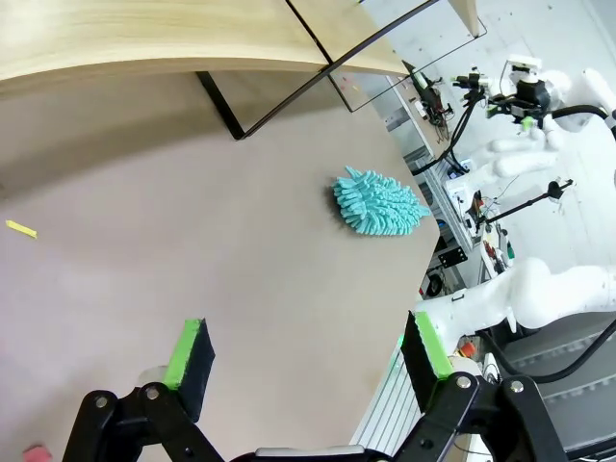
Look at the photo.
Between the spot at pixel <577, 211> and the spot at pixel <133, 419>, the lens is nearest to the spot at pixel <133, 419>.
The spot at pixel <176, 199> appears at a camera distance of 1.1 feet.
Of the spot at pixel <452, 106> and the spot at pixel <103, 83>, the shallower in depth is the spot at pixel <103, 83>.
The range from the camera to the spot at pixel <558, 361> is 5.8 feet.
